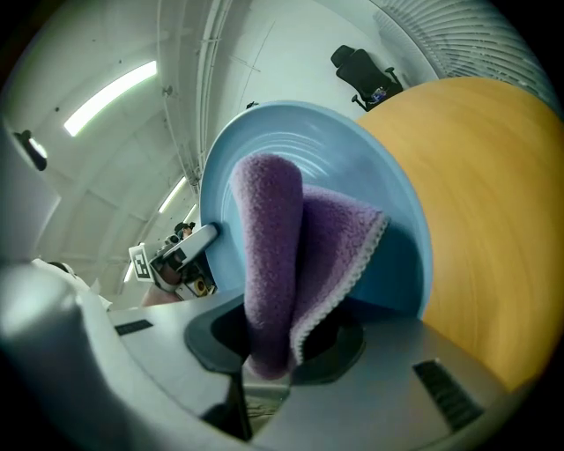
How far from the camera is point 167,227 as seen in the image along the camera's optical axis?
16.162ft

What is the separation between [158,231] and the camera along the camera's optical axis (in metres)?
4.310

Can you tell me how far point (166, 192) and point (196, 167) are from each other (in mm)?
1448

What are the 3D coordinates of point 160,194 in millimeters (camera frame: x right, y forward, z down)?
(-4116, 3613, -943)

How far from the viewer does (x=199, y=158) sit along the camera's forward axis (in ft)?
11.032

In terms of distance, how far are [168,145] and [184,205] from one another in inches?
126.54

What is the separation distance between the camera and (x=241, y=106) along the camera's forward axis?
2.211 meters

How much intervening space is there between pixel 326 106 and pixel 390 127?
84.08 inches

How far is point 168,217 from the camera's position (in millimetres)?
4717

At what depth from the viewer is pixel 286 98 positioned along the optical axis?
5.928ft

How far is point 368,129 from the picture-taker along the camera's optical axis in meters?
0.411

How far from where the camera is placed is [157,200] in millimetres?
3561

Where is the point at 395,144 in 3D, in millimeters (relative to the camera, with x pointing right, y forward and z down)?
(313, 264, -212)
